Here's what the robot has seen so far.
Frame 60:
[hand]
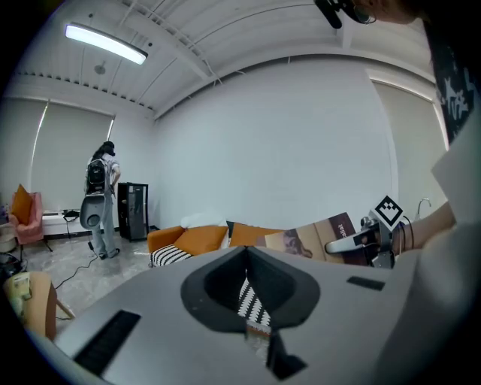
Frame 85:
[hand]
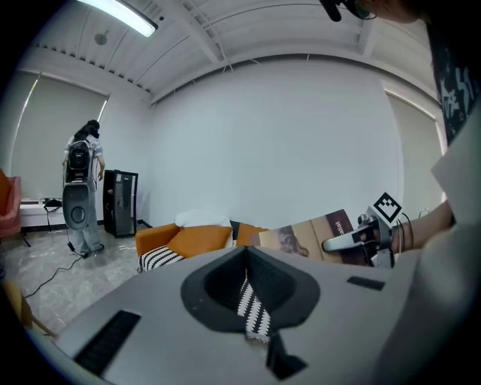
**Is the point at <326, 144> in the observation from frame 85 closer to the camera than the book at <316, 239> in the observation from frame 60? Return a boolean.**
False

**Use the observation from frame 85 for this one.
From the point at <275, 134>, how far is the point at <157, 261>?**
1478mm

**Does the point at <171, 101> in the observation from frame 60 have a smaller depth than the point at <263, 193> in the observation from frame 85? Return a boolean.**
False

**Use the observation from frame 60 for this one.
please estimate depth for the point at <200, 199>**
1493mm

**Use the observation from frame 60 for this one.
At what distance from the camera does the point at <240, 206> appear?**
1216mm

